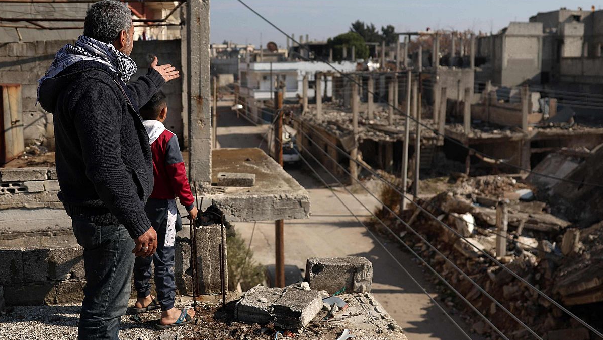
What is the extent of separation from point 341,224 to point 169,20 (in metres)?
8.70

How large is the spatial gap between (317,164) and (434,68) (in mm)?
10198

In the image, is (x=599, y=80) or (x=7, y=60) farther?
(x=599, y=80)

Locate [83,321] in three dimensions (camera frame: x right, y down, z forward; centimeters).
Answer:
(-109, 75, 305)

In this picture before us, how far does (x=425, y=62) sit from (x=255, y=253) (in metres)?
39.5

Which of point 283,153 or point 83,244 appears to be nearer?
point 83,244

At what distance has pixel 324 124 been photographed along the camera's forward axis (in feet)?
101

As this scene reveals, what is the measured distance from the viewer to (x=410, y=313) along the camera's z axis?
42.9 ft

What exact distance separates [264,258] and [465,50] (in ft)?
138

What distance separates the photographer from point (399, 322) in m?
12.6

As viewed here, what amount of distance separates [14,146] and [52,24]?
4.18 meters

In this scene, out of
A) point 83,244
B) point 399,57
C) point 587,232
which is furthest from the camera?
point 399,57

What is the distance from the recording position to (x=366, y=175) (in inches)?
1047

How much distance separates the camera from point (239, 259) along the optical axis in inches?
369

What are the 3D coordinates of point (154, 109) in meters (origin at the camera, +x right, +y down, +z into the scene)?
(-1.07, -0.44, 4.44)

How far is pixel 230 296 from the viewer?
4.98 metres

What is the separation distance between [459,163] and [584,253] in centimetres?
1604

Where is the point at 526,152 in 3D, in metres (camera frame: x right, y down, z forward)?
(9.88, -0.75, 26.72)

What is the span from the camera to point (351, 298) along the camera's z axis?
16.2ft

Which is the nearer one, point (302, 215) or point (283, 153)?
point (302, 215)

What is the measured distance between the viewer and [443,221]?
17.2 m

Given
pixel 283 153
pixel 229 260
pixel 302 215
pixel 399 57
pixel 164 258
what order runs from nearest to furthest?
pixel 164 258
pixel 302 215
pixel 229 260
pixel 283 153
pixel 399 57

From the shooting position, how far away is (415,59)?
50.7 meters
